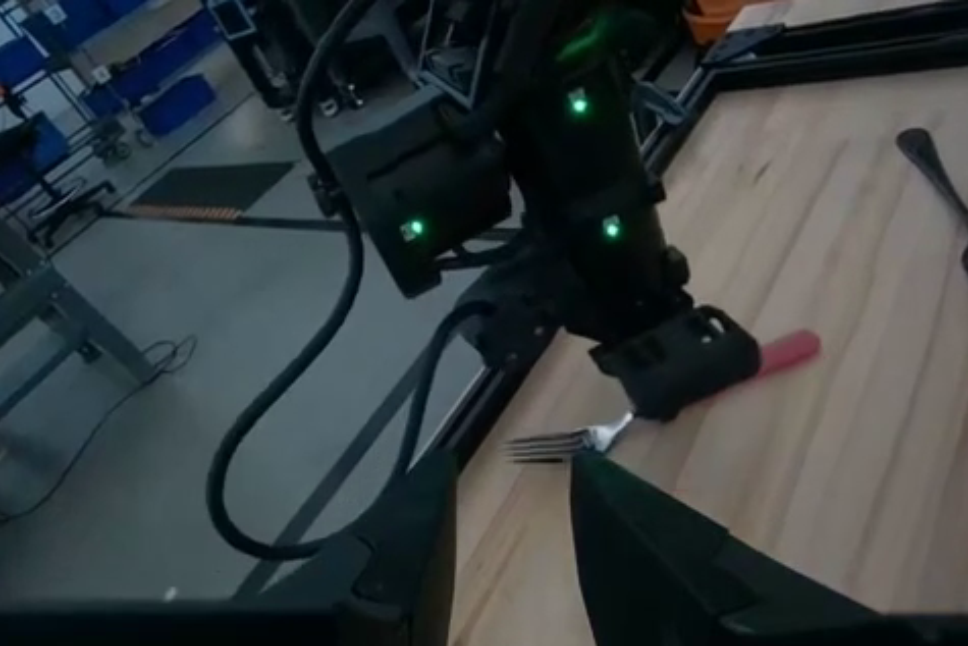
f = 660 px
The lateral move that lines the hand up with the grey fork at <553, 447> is 4.1 centimetres right.
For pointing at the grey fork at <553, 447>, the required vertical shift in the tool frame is down.
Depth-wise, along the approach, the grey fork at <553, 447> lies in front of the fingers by 27.4 centimetres.
